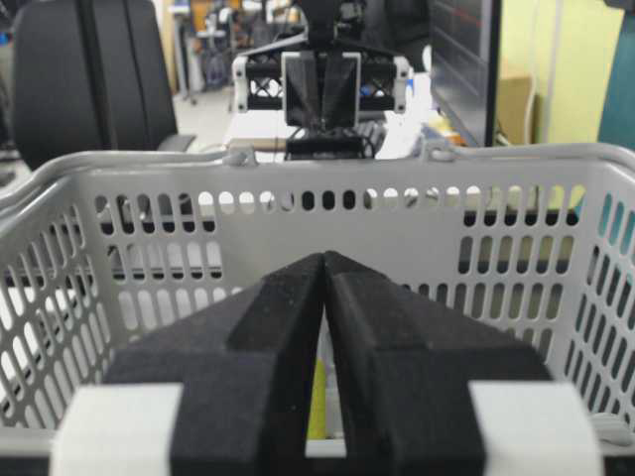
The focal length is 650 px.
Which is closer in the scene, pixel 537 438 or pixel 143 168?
pixel 537 438

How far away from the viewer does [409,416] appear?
78mm

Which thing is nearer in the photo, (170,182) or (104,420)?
(104,420)

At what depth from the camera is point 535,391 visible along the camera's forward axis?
0.080m

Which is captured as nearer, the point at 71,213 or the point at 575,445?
the point at 575,445

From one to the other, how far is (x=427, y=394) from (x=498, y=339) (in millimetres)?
18

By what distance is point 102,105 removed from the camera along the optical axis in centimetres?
94.2

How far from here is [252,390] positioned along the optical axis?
84mm

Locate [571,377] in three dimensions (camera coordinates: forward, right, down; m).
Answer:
(0.514, 0.207, 0.104)

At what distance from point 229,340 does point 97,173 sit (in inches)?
16.03

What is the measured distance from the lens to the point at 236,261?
0.506 metres

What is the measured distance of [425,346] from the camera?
0.089m

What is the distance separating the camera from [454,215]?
0.488 meters

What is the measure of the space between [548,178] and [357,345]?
403 millimetres

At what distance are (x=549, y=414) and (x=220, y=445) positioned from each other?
0.133 feet

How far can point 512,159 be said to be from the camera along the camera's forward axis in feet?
1.532

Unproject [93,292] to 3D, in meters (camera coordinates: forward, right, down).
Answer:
(0.500, -0.170, 0.035)

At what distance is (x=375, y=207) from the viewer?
1.595ft

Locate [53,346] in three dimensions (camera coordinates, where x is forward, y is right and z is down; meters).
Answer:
(0.425, -0.172, 0.066)

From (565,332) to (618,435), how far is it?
30.3 cm

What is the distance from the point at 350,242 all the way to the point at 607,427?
29.1 cm
